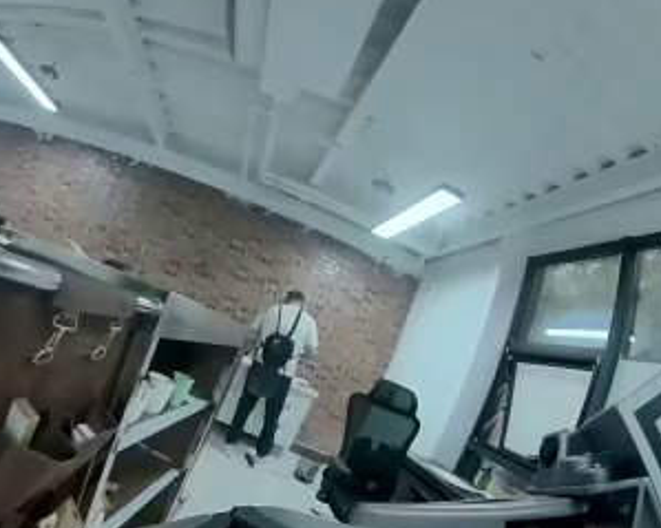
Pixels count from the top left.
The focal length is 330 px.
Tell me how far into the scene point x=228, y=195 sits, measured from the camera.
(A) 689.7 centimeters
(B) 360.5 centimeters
(B) 360.5 centimeters
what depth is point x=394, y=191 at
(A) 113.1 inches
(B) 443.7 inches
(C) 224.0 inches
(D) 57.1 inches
(A) 113.1 inches
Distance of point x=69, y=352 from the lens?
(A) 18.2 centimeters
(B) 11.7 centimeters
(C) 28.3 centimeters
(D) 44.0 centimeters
(C) 28.3 centimeters
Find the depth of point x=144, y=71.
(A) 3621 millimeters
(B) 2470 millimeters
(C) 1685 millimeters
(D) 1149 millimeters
(B) 2470 millimeters
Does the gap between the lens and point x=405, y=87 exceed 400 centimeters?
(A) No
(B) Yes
(A) No
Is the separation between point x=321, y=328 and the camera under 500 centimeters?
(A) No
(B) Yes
(B) Yes
